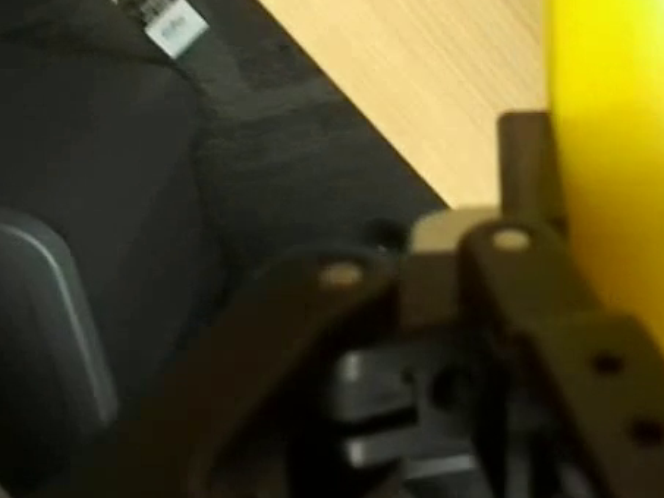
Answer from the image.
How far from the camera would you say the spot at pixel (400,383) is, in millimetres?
About 121 mm
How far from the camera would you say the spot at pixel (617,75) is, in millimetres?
About 139 mm
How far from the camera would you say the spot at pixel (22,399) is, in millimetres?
About 1425 mm
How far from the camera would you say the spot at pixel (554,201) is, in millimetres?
About 143 mm
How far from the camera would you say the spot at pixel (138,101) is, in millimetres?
About 1490 mm
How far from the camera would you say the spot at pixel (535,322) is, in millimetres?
About 101 mm
